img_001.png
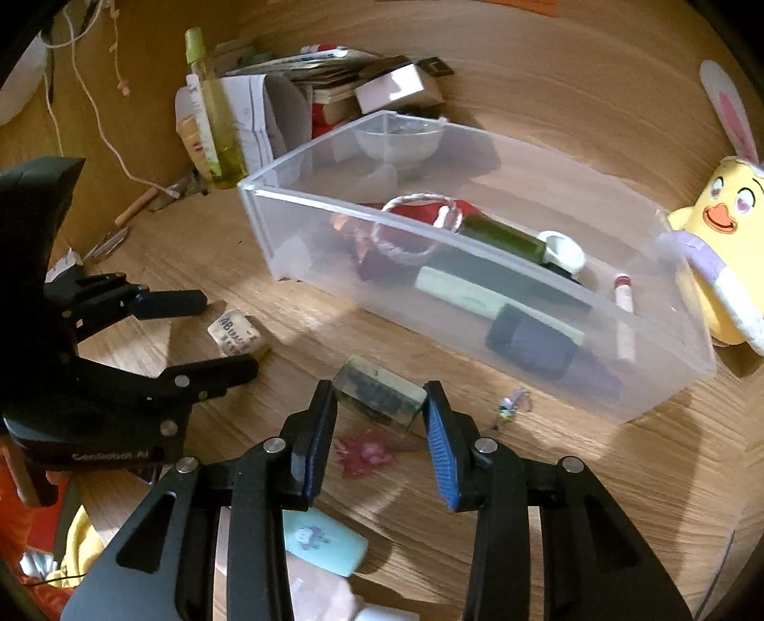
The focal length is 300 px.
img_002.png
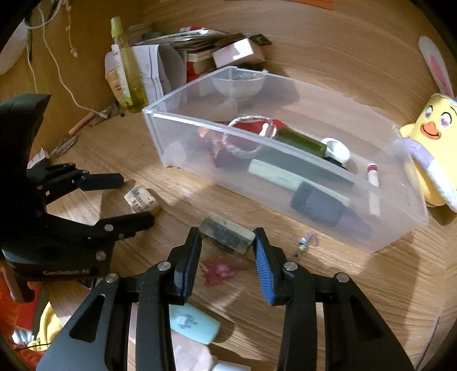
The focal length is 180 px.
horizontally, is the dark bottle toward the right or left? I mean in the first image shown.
right
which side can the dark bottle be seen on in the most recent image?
right
